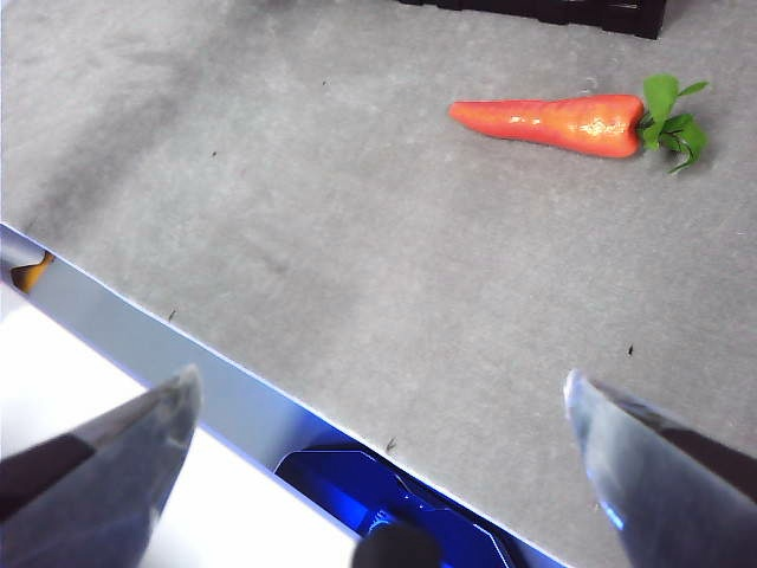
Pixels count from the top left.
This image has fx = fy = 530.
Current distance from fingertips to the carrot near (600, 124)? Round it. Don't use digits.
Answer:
Eleven inches.
